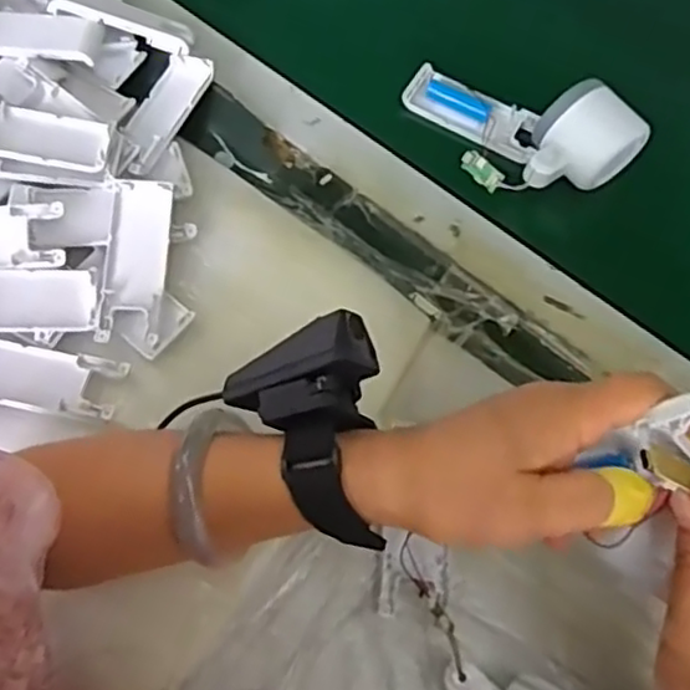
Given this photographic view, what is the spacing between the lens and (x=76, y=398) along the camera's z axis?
16.93 inches

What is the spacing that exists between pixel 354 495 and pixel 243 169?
0.28 m

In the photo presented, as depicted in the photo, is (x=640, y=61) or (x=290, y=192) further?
(x=640, y=61)

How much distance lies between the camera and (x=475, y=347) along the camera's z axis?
19.00 inches

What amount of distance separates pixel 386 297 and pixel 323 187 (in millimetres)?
96

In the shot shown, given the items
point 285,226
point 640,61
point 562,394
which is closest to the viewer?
point 562,394

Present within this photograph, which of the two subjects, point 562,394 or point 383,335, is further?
point 383,335

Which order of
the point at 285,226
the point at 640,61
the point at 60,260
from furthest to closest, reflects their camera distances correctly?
the point at 640,61 > the point at 285,226 > the point at 60,260

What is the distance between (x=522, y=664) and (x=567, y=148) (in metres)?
0.31

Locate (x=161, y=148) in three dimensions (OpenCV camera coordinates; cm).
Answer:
(-12.7, -13.6, 49.9)

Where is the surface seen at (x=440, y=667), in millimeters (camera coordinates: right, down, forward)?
(47, 161, 402)

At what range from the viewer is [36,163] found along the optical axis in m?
0.46

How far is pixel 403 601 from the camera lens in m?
0.42

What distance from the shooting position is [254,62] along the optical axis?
55.1cm

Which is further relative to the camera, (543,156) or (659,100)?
(659,100)

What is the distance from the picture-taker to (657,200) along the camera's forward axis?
0.78 m

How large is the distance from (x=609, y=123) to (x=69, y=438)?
392mm

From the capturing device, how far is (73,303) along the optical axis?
45.1 centimetres

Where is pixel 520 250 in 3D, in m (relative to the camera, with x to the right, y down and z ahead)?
(0.116, -0.065, 0.511)

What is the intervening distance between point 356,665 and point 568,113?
36.2cm

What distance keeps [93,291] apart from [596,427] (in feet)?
0.98

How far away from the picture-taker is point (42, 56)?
50.3cm

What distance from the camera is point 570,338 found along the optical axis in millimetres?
493
